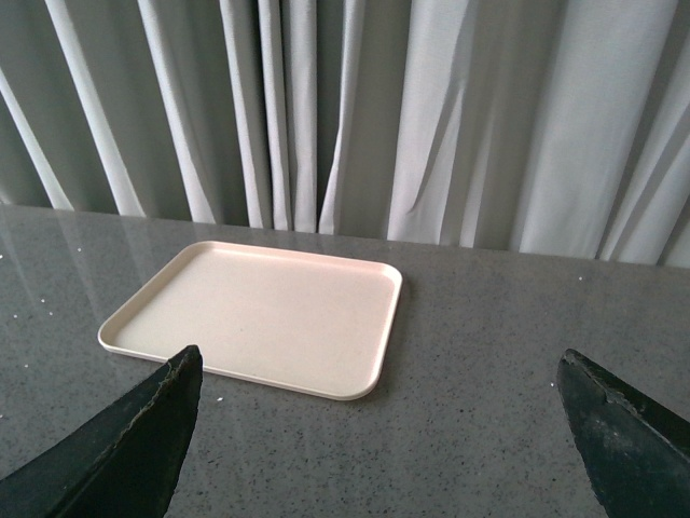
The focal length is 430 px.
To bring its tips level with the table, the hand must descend 0.239 m.
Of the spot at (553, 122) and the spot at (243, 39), the spot at (553, 122) is lower.
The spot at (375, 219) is 0.026 m above the table.
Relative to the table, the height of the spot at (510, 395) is 0.000 m.
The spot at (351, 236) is 0.000 m above the table.
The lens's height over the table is 0.311 m.
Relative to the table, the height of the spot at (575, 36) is 0.279 m.
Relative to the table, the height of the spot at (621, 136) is 0.181 m.
